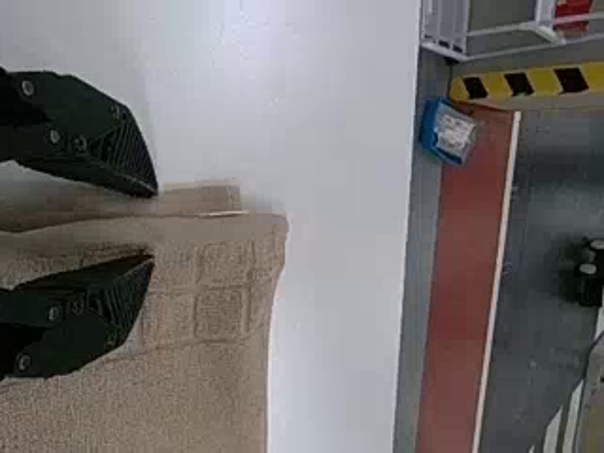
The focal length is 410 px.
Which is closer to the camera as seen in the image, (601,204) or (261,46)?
(261,46)

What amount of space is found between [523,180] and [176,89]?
3098 mm

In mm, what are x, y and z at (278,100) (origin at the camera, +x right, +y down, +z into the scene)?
(-15, -78, 254)

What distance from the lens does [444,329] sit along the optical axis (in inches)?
92.71

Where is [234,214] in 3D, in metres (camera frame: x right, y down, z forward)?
(-0.040, -0.007, 0.246)

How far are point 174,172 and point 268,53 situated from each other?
0.094 m

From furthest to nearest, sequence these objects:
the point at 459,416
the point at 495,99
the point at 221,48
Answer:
1. the point at 459,416
2. the point at 495,99
3. the point at 221,48

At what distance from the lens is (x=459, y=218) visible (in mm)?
2273

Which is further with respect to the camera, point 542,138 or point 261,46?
point 542,138

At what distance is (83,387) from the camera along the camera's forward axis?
8.34 inches

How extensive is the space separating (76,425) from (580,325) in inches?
227.10

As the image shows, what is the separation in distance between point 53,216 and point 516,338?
3693 mm

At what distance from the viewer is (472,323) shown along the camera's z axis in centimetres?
263.3

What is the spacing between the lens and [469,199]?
90.95 inches

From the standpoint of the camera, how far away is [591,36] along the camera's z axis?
146.4 centimetres

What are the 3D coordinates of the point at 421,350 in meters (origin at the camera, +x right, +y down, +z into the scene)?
(0.641, 0.663, 2.203)

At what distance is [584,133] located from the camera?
145.94 inches

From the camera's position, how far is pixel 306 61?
26.3cm

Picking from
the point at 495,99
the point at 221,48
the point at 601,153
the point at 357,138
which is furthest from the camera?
the point at 601,153

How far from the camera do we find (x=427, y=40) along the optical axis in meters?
1.622

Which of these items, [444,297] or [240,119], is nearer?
[240,119]

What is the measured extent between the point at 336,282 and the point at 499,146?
2523mm

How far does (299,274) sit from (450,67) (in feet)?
6.296
